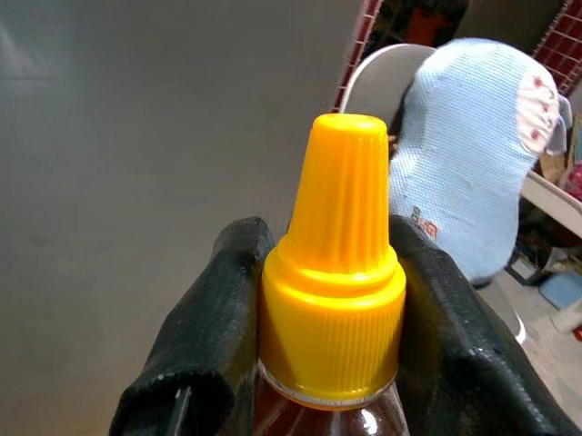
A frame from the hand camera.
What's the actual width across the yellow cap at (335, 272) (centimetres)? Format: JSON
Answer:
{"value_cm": 2.5}
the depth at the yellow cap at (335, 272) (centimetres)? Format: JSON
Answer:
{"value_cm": 6.5}
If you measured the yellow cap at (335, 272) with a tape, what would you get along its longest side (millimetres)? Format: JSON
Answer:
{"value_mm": 53}
